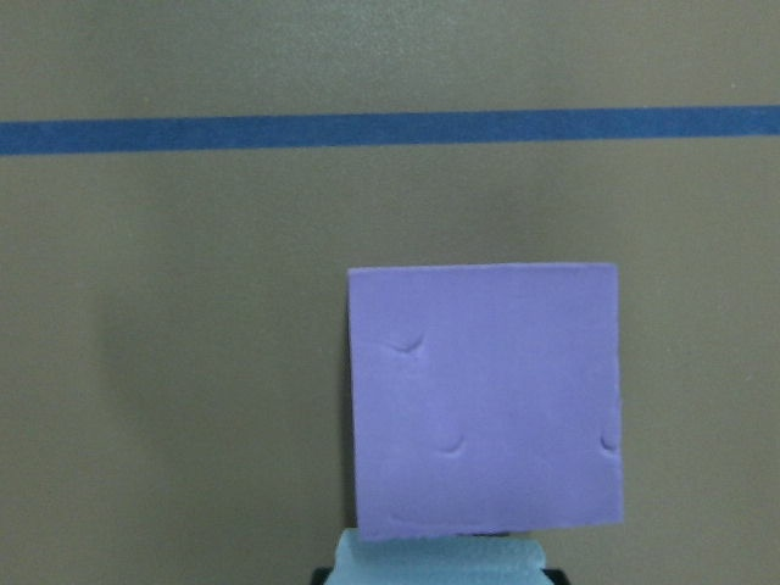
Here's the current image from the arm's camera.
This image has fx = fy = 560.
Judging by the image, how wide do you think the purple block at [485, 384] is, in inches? Close to 2.4in.
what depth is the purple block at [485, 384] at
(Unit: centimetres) It's 12.7cm away.
